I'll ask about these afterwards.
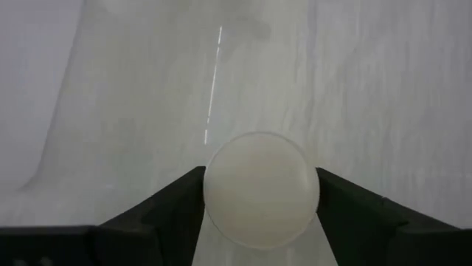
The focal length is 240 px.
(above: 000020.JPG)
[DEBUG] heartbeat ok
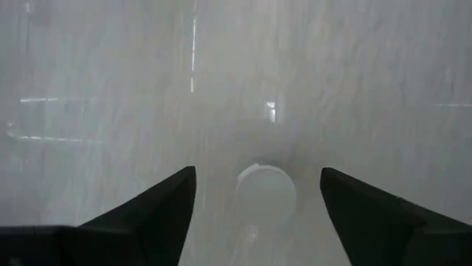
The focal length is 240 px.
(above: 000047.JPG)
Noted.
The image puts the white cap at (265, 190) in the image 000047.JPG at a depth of 0.098 m.
